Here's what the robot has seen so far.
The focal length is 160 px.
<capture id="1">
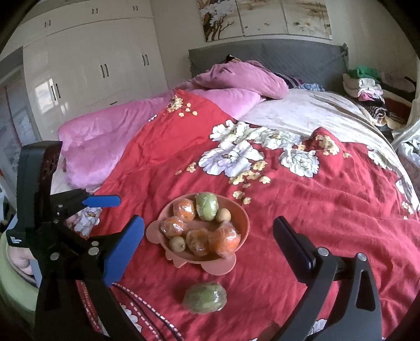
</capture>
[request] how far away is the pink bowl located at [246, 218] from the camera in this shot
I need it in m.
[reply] 0.238 m
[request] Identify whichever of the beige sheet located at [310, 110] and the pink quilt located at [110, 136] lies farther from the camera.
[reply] the beige sheet
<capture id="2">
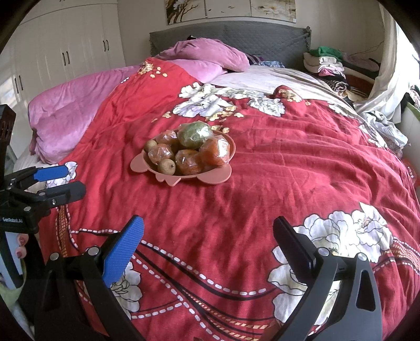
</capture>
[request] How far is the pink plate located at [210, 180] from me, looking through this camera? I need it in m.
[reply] 0.197 m
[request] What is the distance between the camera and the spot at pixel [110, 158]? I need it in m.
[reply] 0.277 m
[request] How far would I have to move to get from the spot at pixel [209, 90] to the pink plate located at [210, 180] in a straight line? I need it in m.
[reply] 0.439 m
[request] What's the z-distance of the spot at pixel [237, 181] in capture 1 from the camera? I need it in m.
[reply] 0.319 m
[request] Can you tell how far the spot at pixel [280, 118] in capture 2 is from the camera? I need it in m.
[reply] 0.314 m
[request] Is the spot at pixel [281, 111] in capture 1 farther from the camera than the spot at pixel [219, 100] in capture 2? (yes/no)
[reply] yes
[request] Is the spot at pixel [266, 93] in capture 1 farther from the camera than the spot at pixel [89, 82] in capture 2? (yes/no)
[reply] yes
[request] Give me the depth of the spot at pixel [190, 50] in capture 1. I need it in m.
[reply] 1.871 m
